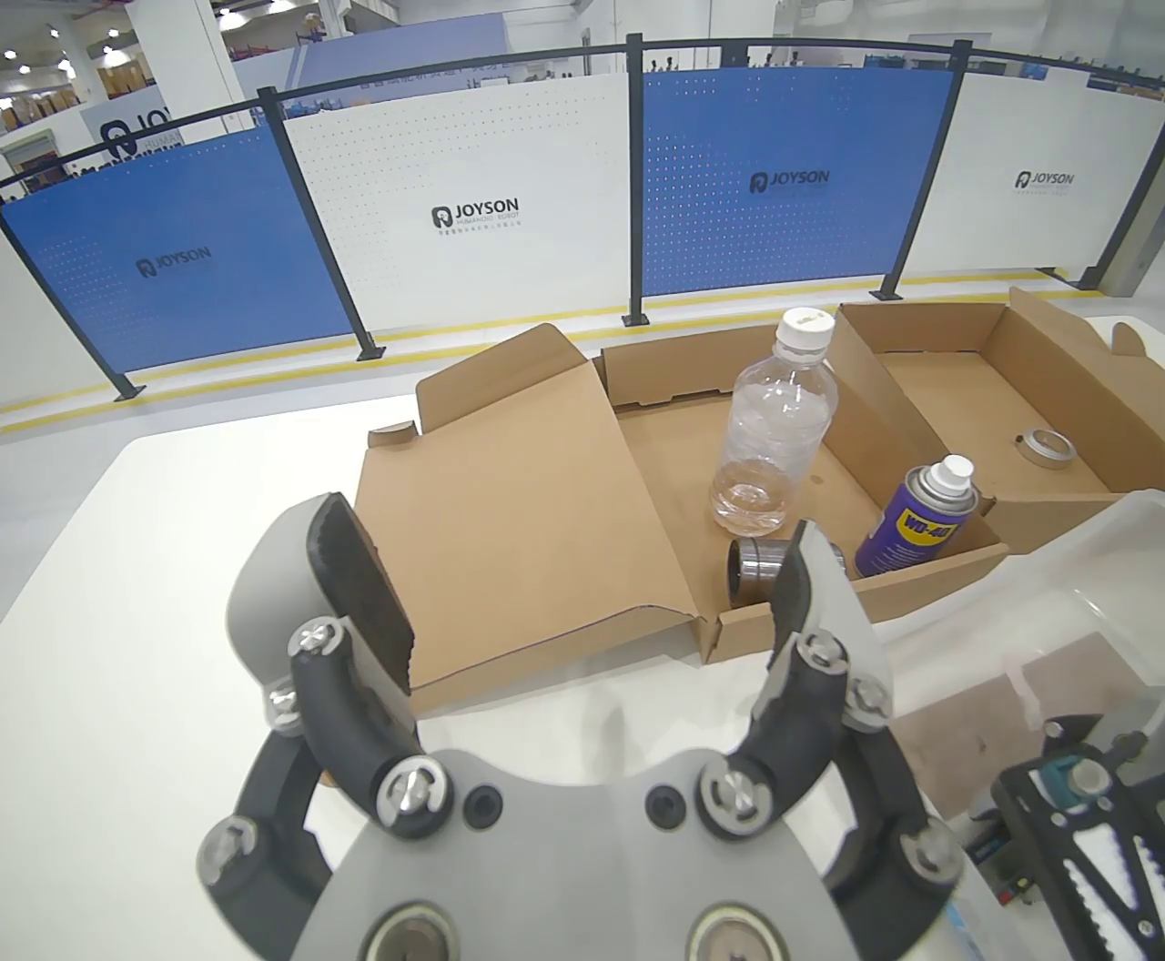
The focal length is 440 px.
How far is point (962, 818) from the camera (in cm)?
22.5
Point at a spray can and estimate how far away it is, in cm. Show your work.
Location: (936, 499)
Endpoints: (892, 496), (943, 543)
Size in pixels = sqrt((943 - 892)^2 + (543 - 496)^2) = 69 px
True size ≈ 4.3 cm
Distance from the camera = focal length * true size / size in pixels = 440 * 4.3 / 69 = 27.4 cm
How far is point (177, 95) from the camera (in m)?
1.68
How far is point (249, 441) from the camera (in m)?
0.52
